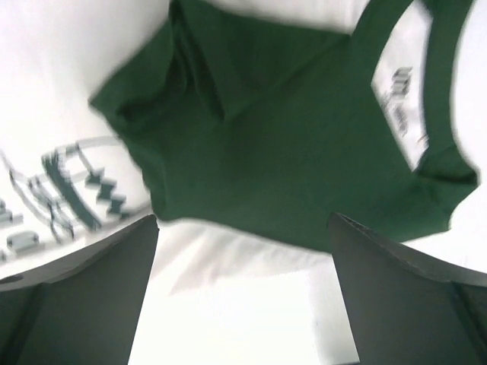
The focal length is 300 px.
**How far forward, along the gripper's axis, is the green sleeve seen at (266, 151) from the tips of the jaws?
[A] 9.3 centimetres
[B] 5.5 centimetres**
A

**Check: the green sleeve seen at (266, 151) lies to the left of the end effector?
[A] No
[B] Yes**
A

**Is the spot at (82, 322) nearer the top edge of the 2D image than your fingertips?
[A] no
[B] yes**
A

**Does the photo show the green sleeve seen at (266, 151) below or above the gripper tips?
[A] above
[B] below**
A

